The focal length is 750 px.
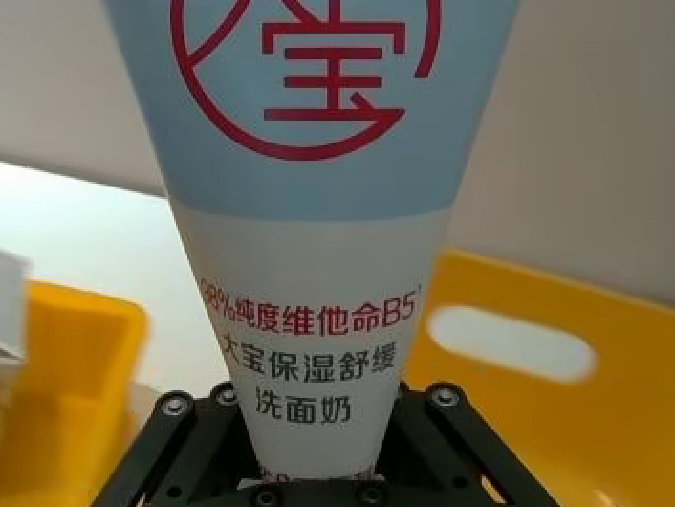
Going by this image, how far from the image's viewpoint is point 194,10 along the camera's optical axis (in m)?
0.084

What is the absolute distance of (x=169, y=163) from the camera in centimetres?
10.1

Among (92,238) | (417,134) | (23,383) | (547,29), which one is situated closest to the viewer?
(417,134)

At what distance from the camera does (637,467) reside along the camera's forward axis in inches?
15.95

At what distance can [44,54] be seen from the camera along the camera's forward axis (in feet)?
1.579

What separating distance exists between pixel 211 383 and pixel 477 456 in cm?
30.8

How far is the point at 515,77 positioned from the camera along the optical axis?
18.02 inches

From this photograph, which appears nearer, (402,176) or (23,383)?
(402,176)

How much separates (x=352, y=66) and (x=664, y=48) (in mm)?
403

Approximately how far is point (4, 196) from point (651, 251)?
0.448 metres

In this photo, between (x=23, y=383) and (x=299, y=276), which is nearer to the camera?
(x=299, y=276)

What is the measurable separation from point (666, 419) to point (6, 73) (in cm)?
45.1

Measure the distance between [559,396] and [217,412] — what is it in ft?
0.960

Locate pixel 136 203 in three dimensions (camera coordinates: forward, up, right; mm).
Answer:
(531, 36, -145)

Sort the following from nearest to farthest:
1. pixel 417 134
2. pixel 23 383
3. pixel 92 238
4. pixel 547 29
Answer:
pixel 417 134 < pixel 23 383 < pixel 547 29 < pixel 92 238

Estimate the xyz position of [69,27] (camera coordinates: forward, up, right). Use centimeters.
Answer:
(46.6, 14.6, -17.3)

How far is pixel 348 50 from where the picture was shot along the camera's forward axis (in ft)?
0.283

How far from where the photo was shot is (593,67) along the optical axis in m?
0.448

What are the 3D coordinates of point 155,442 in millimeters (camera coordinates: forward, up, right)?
(141, -36, -34)

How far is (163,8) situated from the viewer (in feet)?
0.278

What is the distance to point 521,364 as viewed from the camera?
49.3 cm
